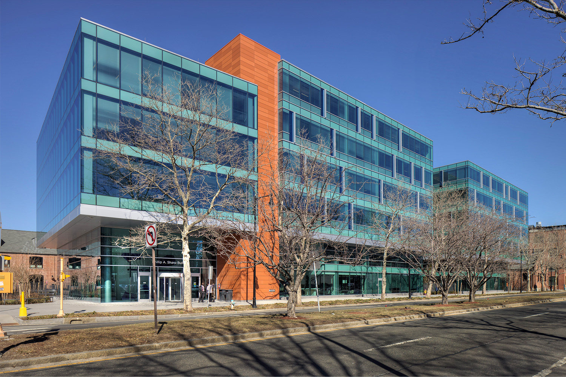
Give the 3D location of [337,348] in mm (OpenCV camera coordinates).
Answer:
(1329, 3887, 9891)

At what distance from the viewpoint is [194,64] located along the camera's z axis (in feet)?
104

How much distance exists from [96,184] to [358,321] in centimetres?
1902

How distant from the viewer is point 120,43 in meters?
28.1

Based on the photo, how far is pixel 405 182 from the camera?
174 feet

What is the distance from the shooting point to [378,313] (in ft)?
61.8

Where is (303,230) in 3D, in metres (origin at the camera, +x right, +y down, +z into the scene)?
(0.84, 1.76, 16.97)

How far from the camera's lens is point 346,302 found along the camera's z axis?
31391 mm

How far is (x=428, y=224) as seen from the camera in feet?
106

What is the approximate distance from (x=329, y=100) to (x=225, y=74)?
45.3 ft

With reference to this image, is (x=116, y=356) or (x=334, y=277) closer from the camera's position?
(x=116, y=356)

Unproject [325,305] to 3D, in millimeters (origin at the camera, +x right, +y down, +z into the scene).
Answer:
(2977, 8262, 28906)

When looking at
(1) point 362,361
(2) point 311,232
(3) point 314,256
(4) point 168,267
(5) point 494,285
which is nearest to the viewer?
(1) point 362,361

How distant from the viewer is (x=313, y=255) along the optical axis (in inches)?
709

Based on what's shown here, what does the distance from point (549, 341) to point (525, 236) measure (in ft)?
204

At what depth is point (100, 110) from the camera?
26641mm

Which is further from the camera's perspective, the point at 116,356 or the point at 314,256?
the point at 314,256

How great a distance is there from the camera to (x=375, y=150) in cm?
4925

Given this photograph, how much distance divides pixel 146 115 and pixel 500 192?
70723 millimetres

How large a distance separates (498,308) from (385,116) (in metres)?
30.8

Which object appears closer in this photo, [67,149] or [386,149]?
[67,149]

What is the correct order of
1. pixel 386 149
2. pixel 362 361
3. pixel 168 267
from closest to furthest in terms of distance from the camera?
1. pixel 362 361
2. pixel 168 267
3. pixel 386 149

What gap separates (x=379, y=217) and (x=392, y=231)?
8.62m
